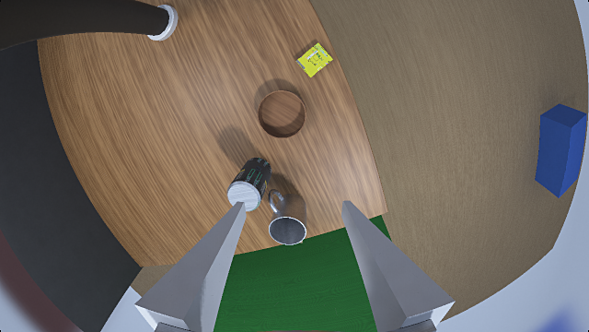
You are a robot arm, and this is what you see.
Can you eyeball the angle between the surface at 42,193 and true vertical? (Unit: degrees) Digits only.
0

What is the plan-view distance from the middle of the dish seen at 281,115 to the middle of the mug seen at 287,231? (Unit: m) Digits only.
0.23

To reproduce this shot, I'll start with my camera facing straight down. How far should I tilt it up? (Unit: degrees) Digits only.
24

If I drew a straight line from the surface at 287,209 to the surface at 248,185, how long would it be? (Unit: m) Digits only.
0.11

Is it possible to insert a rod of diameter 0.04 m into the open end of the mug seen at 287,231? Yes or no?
Yes.

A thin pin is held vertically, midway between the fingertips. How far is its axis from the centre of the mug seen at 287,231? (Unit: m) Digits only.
0.22

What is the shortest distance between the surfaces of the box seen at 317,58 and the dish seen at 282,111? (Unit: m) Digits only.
0.04

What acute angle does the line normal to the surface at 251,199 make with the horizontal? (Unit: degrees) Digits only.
90

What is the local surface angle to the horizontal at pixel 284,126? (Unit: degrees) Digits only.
0

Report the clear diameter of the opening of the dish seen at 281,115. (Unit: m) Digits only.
0.09

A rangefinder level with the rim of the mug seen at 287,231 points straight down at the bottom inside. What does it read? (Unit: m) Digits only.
0.09

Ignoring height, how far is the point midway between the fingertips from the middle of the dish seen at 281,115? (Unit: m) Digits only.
0.05

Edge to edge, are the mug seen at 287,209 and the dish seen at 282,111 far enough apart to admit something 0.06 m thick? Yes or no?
Yes.

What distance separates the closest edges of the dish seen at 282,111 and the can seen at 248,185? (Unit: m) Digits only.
0.06

